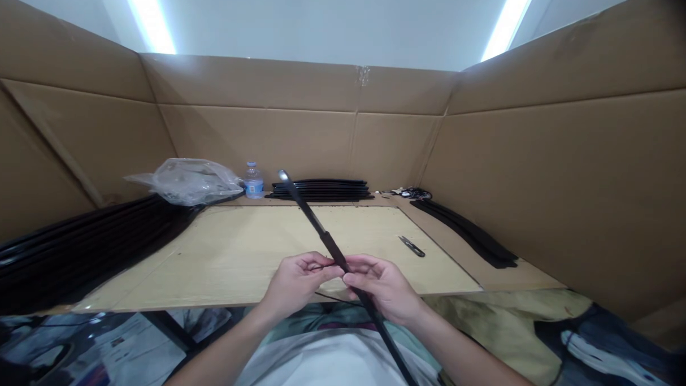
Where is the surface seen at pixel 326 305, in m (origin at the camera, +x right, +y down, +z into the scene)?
(-0.050, 0.427, 0.503)

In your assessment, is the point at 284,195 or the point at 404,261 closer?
the point at 404,261

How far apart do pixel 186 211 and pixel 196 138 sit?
0.40 m

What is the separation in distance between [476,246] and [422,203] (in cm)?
30.7

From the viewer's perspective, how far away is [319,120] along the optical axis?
68.8 centimetres

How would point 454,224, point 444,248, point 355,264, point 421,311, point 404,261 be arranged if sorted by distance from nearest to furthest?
point 421,311 → point 355,264 → point 404,261 → point 444,248 → point 454,224

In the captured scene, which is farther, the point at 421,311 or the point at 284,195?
the point at 284,195

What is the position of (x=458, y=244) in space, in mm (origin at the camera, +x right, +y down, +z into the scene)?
(312, 187, 519)

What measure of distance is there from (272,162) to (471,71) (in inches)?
33.48

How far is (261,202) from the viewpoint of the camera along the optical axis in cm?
69.8

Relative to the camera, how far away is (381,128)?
0.75m

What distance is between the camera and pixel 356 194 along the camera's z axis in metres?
0.80

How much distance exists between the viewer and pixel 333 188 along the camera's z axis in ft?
2.54

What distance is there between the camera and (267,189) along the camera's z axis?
2.660 feet

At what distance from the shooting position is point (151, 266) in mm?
342

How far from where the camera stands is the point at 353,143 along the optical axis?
765 millimetres

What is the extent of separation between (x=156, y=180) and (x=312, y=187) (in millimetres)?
492

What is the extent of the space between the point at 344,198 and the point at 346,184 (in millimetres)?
85

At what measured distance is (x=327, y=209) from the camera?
2.218ft

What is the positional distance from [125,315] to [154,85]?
1.30 metres

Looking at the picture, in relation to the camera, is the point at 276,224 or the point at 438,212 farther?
the point at 438,212

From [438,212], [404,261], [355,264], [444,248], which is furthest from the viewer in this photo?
[438,212]

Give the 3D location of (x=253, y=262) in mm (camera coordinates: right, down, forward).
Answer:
(-202, 205, 379)
